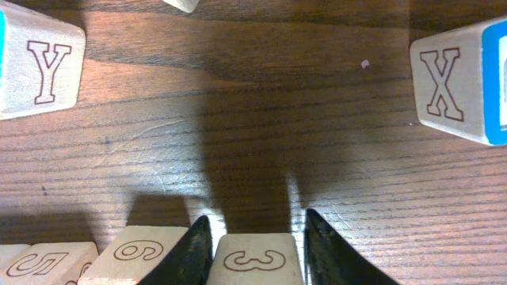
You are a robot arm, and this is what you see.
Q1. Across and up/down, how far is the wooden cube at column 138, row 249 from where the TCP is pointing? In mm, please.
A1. 42 millimeters left, then 6 millimeters down

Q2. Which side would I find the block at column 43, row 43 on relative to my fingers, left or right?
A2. left

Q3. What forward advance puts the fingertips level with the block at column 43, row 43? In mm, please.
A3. 9 millimeters

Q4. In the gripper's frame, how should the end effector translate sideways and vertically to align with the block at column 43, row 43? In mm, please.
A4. 62 millimeters left, then 66 millimeters up

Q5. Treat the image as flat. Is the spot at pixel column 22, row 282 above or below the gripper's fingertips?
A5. below

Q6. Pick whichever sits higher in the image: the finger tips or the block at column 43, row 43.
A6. the block at column 43, row 43

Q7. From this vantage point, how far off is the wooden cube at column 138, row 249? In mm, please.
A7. 96 millimeters

